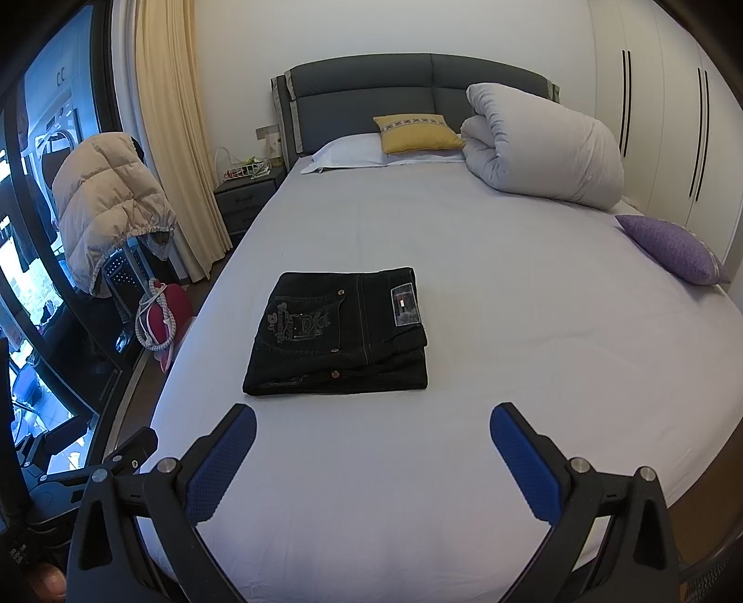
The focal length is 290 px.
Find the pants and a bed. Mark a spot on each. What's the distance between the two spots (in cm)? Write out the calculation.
Pants: at (339, 332), depth ≈ 44.9 cm
Bed: at (511, 325), depth ≈ 46.0 cm
Gap in the image plane ≈ 29.5 cm
Depth gap = 46.0 − 44.9 = 1.1 cm
Distance = √(gap in the image plane² + depth gap²) = √(29.5² + 1.1²) = 29.5 cm
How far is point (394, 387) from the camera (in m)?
0.381
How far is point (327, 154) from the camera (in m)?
1.431
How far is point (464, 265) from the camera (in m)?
0.602
